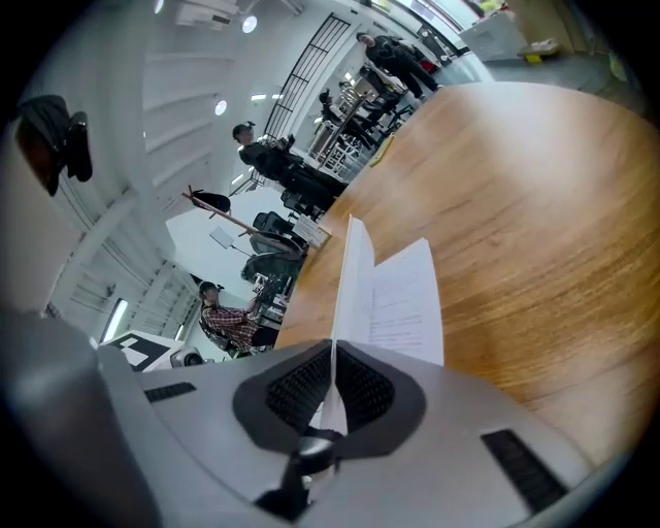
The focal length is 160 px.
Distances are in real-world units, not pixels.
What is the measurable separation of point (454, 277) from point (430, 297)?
32 mm

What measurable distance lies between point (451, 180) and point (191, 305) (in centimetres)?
632.5

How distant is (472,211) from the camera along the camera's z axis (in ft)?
0.46

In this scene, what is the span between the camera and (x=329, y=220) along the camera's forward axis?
0.76 m

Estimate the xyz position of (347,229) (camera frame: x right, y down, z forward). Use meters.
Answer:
(0.041, -0.112, 0.478)

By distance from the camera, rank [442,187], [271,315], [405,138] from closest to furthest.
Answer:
[442,187]
[405,138]
[271,315]

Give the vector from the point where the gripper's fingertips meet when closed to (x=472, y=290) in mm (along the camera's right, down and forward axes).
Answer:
(133, -30, 6)

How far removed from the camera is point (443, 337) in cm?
11.5

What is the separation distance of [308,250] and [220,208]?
30.11 inches

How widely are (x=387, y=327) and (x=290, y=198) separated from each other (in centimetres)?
398.2

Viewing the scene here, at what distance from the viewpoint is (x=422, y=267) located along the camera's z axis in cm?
17.4

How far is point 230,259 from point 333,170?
400.9 cm

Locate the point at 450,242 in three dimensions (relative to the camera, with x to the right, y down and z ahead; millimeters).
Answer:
(134, -26, 154)

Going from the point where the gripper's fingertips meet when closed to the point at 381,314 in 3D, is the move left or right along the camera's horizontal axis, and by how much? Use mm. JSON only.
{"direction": "right", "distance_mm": 70}

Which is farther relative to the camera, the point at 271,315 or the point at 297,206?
the point at 297,206

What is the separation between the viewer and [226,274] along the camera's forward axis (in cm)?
286.1

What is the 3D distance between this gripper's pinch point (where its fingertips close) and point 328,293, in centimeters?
26.9

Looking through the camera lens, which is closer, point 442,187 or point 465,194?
point 465,194

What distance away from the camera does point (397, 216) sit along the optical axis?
0.888 ft

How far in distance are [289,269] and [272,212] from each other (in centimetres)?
170.8

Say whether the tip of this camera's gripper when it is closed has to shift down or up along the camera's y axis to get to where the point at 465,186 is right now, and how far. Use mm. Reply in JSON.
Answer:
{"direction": "up", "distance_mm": 160}

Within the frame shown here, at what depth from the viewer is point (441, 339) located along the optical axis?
116 millimetres

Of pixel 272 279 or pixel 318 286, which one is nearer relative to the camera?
pixel 318 286

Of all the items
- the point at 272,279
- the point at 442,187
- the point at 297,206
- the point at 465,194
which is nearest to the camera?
the point at 465,194

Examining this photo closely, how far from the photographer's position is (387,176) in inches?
15.52

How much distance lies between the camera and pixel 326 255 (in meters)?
0.54

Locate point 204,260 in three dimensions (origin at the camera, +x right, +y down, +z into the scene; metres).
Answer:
(-2.673, -0.101, 2.674)
